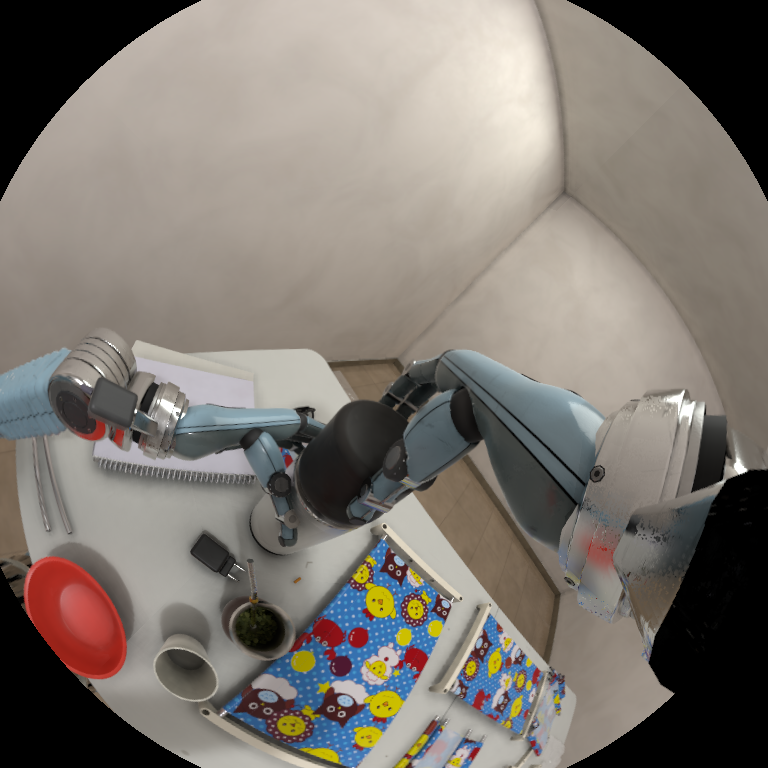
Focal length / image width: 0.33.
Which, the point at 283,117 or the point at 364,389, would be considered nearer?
the point at 283,117

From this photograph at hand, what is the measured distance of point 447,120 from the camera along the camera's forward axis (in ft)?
2.035

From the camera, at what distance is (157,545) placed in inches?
7.51

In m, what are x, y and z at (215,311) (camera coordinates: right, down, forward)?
(-0.701, -0.302, 0.878)

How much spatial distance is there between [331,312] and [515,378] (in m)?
1.411

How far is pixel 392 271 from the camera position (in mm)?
1389

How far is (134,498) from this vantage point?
203 mm

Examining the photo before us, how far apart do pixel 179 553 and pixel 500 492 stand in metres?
2.532

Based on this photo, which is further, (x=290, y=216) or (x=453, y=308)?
(x=453, y=308)

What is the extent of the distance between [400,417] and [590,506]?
0.185 metres

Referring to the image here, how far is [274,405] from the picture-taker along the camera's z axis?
48.5 cm

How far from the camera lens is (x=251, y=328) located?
1102 millimetres

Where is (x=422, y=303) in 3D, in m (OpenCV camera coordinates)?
(0.305, -0.637, 1.945)

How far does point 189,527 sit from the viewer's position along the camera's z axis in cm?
24.1

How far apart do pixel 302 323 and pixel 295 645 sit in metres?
1.350

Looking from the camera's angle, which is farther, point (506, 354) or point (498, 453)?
point (506, 354)

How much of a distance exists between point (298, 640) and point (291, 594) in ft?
0.251

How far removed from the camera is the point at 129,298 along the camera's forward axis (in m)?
0.536

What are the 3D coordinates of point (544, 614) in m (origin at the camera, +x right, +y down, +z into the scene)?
(1.614, 2.318, 1.453)

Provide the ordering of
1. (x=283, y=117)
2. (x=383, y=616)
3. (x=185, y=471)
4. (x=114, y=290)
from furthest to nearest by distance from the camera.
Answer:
1. (x=114, y=290)
2. (x=283, y=117)
3. (x=383, y=616)
4. (x=185, y=471)

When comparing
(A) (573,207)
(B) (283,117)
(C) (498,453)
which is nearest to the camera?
(C) (498,453)

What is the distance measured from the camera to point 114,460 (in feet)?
0.627

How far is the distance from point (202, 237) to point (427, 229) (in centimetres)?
110.2
